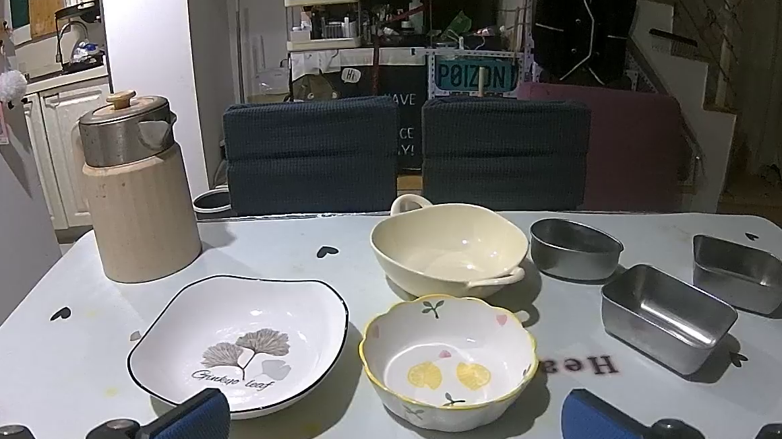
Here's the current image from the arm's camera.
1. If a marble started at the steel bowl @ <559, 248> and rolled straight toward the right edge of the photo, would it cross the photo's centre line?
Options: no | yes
no
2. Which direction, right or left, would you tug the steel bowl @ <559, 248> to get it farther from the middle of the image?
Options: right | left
right
